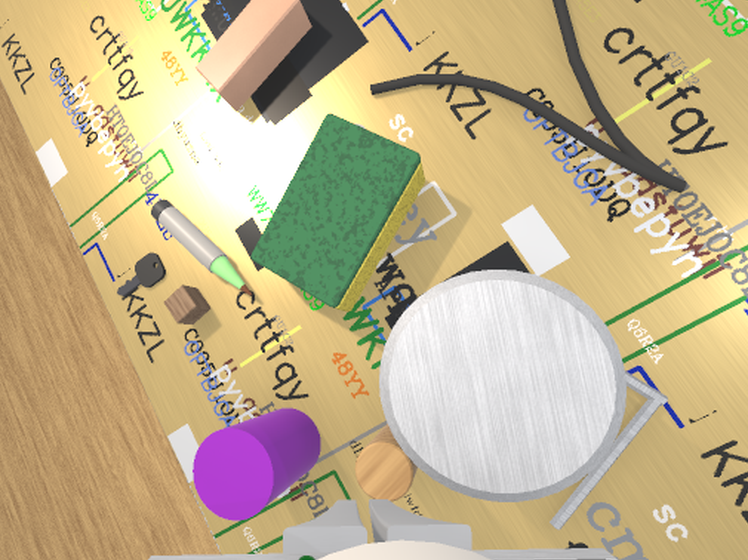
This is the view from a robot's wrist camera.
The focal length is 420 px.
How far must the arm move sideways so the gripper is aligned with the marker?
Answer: 10.1cm to the left
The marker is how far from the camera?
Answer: Roughly 27.5cm
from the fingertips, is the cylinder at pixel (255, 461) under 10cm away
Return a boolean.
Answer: True
